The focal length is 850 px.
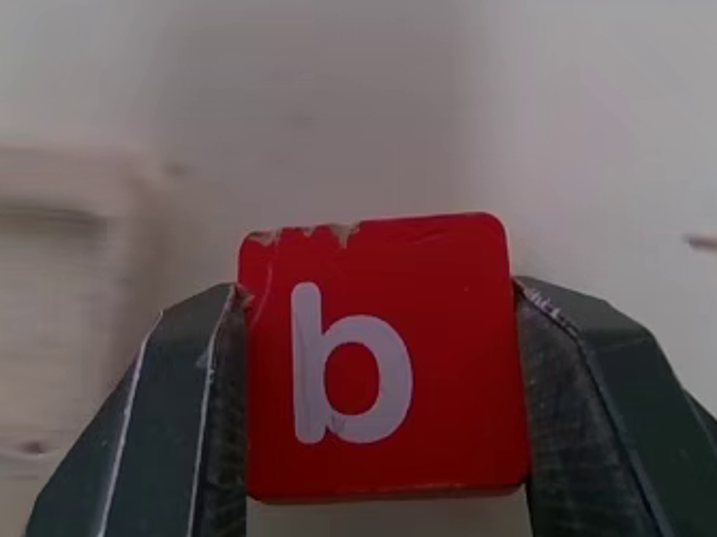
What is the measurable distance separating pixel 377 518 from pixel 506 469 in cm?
2.2

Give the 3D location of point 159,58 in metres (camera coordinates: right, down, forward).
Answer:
(-0.029, -0.030, 0.119)

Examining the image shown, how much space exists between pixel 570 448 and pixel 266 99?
0.065 m

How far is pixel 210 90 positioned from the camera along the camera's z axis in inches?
4.64

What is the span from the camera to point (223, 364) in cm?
7.9

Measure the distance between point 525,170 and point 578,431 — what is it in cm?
4.7

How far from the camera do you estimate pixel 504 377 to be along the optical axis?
0.093 m

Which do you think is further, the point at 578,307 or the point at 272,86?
the point at 272,86

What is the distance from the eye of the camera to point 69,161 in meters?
0.116

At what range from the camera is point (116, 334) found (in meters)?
0.111

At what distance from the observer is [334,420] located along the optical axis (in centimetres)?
9.3

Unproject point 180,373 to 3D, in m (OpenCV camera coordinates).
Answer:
(-0.016, 0.009, 0.075)

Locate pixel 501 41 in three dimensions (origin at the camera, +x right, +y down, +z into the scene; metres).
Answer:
(0.020, -0.031, 0.116)

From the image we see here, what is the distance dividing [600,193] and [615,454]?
0.168 ft

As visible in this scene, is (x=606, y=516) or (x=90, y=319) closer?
(x=606, y=516)

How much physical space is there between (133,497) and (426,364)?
3.9cm

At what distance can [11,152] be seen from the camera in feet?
0.380

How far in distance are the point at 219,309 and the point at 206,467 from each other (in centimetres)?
2.5

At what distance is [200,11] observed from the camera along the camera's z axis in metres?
0.120

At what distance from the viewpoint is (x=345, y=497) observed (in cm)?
9.2
